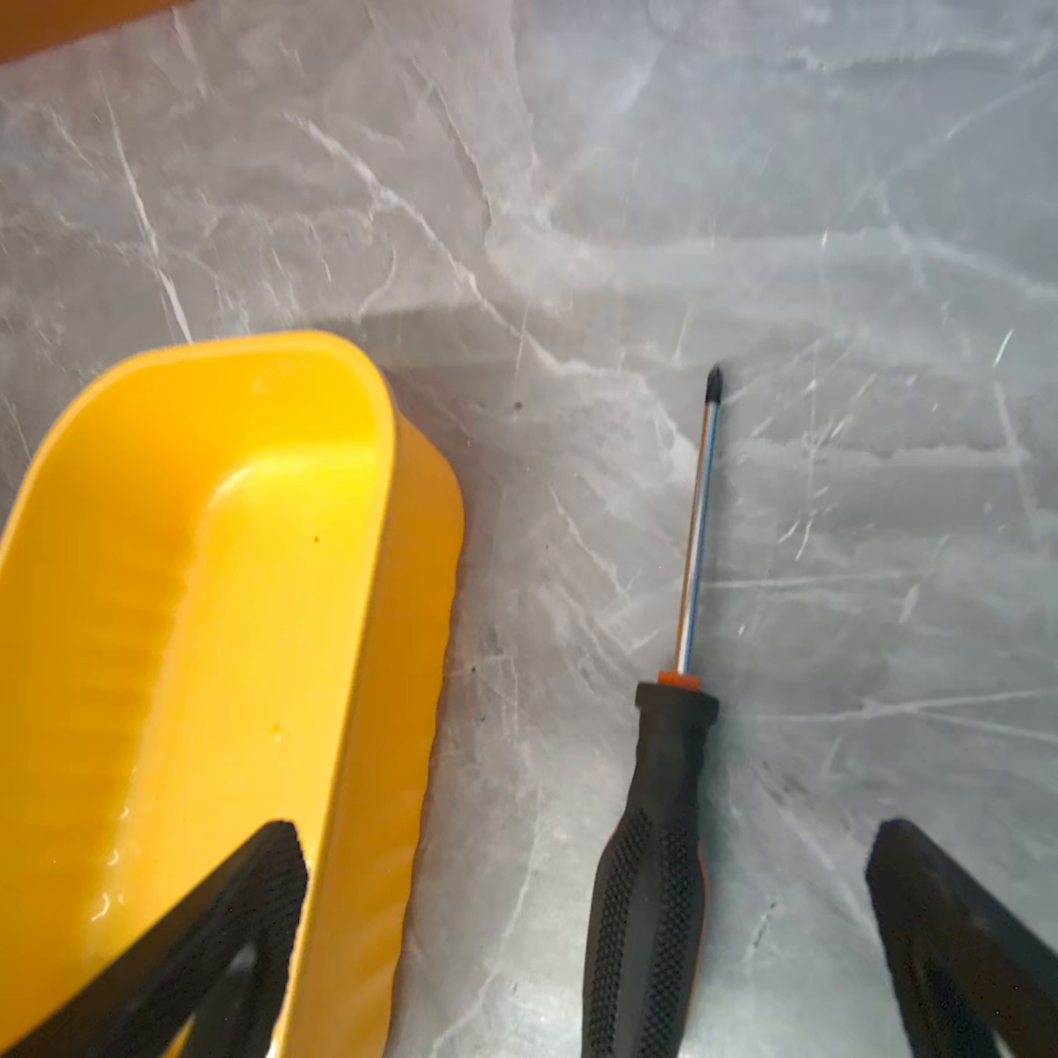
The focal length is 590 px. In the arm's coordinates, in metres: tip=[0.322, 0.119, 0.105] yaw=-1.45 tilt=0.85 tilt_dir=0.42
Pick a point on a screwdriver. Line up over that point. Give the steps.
Screwdriver: pixel (648, 883)
Spot straight below the gripper: (684, 803)
Offset right in the image ≈ -0.009 m
Offset up in the image ≈ -0.017 m
Image right, in the arm's axes = (cos(yaw), sin(yaw)) = (cos(-1.45), sin(-1.45)) = (0.121, -0.993)
Image up, in the arm's axes = (-sin(yaw), cos(yaw)) = (0.993, 0.121)
Move = offset right × image right + offset up × image up = -0.009 × (0.121, -0.993) + (-0.017) × (0.993, 0.121) = (-0.018, 0.007) m
Goal = tip + move = (0.322, 0.119) + (-0.018, 0.007) = (0.304, 0.126) m
Distance to move = √((-0.018)² + 0.007²) = 0.019 m
Lined up already (within 0.02 m)? 0.019 < 0.02, so yes
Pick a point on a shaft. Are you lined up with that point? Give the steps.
Shaft: pixel (713, 383)
Spot straight below the gripper: (684, 803)
Offset right in the image ≈ 0.014 m
Offset up in the image ≈ 0.126 m
Image right, in the arm's axes = (cos(yaw), sin(yaw)) = (cos(-1.45), sin(-1.45)) = (0.121, -0.993)
Image up, in the arm's axes = (-sin(yaw), cos(yaw)) = (0.993, 0.121)
Move = offset right × image right + offset up × image up = 0.014 × (0.121, -0.993) + 0.126 × (0.993, 0.121) = (0.127, 0.001) m
Goal = tip + move = (0.322, 0.119) + (0.127, 0.001) = (0.449, 0.120) m
Distance to move = √(0.127² + 0.001²) = 0.127 m
Lined up (within 0.02 m)? 0.127 ≥ 0.02, so no
